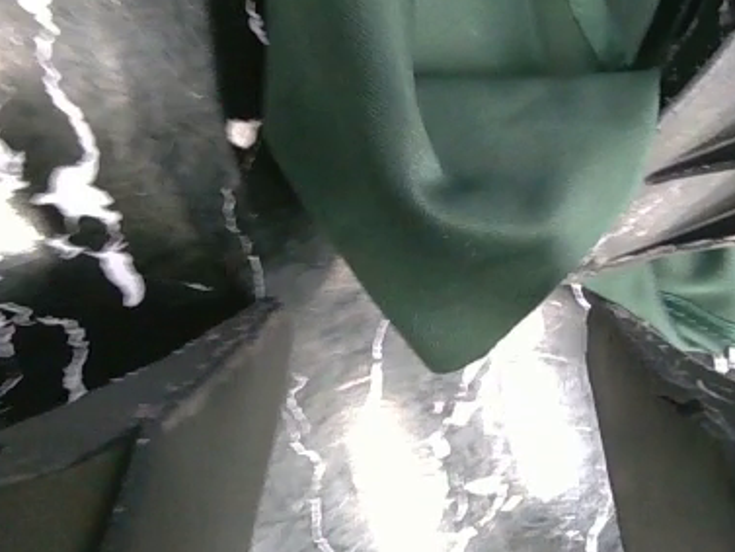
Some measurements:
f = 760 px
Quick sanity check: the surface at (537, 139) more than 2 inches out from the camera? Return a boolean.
True
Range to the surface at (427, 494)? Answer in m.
0.201 metres
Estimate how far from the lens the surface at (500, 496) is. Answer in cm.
22.2 centimetres
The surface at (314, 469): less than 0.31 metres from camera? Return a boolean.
True
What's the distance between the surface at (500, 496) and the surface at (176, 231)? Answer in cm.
13.1 centimetres
